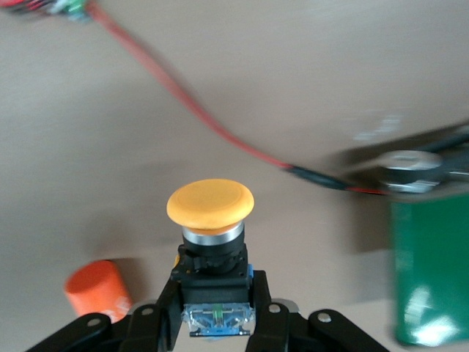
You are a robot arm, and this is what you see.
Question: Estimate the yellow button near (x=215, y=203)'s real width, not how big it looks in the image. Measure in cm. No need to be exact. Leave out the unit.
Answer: 4

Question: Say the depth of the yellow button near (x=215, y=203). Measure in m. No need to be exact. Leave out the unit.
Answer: 0.13

